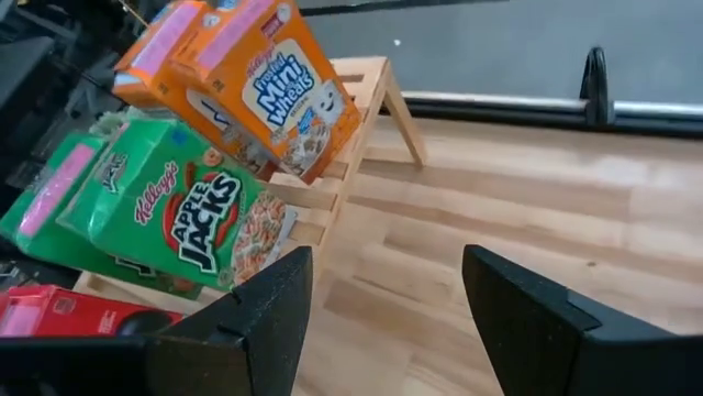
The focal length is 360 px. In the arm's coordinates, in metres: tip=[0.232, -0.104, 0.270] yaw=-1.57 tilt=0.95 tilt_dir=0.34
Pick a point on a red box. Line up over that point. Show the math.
Red box: at (45, 309)
Spot straight below the gripper: (495, 352)
Gap right in the image ≈ -0.157 m
Gap up in the image ≈ -0.006 m, after correcting for the viewing angle (in raw pixels, the point is above the landing spot)
Image right, in the arm's axes = (cos(yaw), sin(yaw)) = (cos(-1.57), sin(-1.57)) = (0.001, -1.000)
Image up, in the arm's axes = (-sin(yaw), cos(yaw)) = (1.000, 0.001)
Move = gap right × image right + gap up × image up = -0.157 × (0.001, -1.000) + (-0.006) × (1.000, 0.001) = (-0.006, 0.157) m
Goal = tip + move = (0.232, -0.104) + (-0.006, 0.157) = (0.226, 0.053) m
Distance to move = √((-0.006)² + 0.157²) = 0.157 m
Lined up before moving (within 0.02 m)? 0.157 ≥ 0.02, so no
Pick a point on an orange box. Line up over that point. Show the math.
Orange box: at (253, 58)
Spot straight below the gripper: (495, 352)
Gap right in the image ≈ -0.080 m
Gap up in the image ≈ 0.131 m
Image right, in the arm's axes = (cos(yaw), sin(yaw)) = (cos(-1.57), sin(-1.57)) = (0.001, -1.000)
Image up, in the arm's axes = (-sin(yaw), cos(yaw)) = (1.000, 0.001)
Move = gap right × image right + gap up × image up = -0.080 × (0.001, -1.000) + 0.131 × (1.000, 0.001) = (0.131, 0.080) m
Goal = tip + move = (0.232, -0.104) + (0.131, 0.080) = (0.363, -0.024) m
Distance to move = √(0.131² + 0.080²) = 0.153 m
Lined up before moving (within 0.02 m)? 0.153 ≥ 0.02, so no
